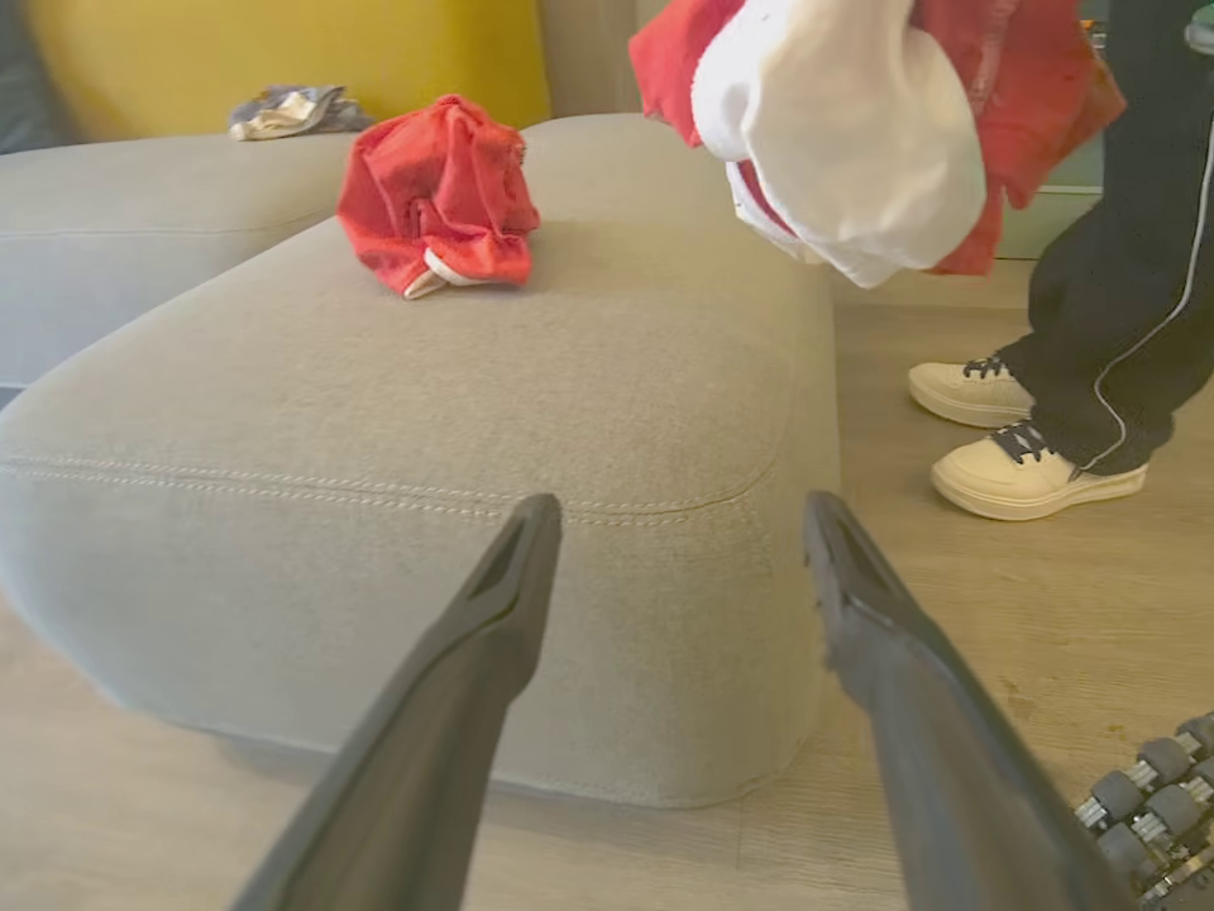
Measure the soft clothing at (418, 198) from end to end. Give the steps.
True size ~ 12.4 cm
Endpoints: (338, 209), (525, 184)
Size in the image = sqrt((525 - 338)**2 + (209 - 184)**2) = 189 px
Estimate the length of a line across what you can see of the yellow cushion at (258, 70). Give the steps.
True size ~ 96.6 cm
Endpoints: (49, 70), (543, 70)
Size in the image = 543 - 49 = 494 px
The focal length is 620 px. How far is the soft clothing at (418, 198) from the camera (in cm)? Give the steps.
Distance from the camera = focal length * true size / size in the image = 620 * 12.4 / 189 = 40.7 cm
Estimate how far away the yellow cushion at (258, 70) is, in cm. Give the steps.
Distance from the camera = focal length * true size / size in the image = 620 * 96.6 / 494 = 121.2 cm
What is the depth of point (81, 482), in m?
0.340
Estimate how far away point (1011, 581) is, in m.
0.700
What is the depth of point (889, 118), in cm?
17.2
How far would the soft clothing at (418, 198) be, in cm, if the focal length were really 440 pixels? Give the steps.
Distance from the camera = focal length * true size / size in the image = 440 * 12.4 / 189 = 28.9 cm
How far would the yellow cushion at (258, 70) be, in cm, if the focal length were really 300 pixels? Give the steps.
Distance from the camera = focal length * true size / size in the image = 300 * 96.6 / 494 = 58.7 cm
